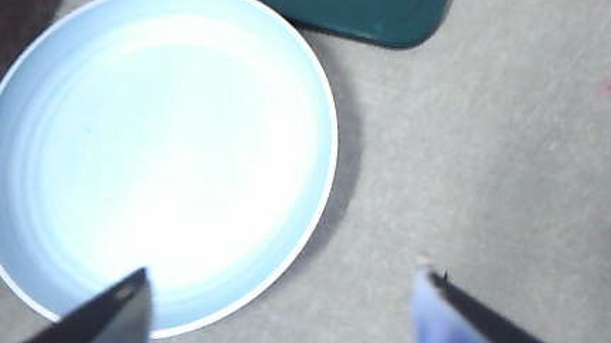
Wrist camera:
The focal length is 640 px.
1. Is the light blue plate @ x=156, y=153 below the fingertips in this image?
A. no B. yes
A. no
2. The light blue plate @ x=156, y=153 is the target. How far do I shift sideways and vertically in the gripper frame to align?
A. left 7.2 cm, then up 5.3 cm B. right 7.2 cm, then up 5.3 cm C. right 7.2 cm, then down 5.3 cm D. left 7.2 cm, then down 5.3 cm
D. left 7.2 cm, then down 5.3 cm
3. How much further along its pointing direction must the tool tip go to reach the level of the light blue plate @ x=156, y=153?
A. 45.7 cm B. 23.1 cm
B. 23.1 cm
